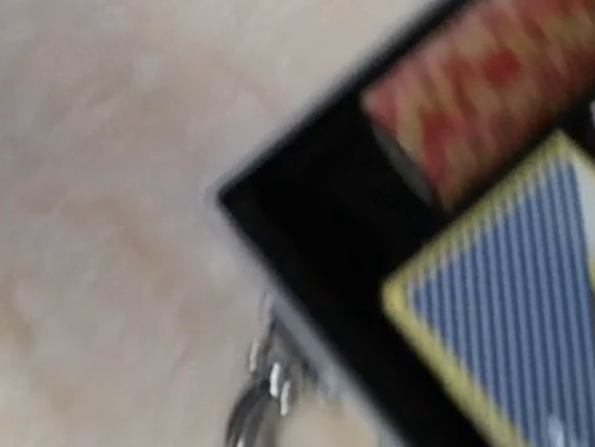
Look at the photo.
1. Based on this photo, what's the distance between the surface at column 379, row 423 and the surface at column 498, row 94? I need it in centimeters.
The distance is about 8.8 cm.
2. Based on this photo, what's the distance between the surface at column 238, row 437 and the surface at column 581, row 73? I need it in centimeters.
The distance is about 13.4 cm.
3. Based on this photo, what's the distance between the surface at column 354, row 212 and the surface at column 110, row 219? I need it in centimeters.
The distance is about 9.6 cm.
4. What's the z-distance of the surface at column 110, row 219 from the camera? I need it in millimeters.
297 mm or so.
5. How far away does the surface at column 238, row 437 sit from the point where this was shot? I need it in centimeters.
23.5 cm.
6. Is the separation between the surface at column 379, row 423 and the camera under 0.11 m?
No.
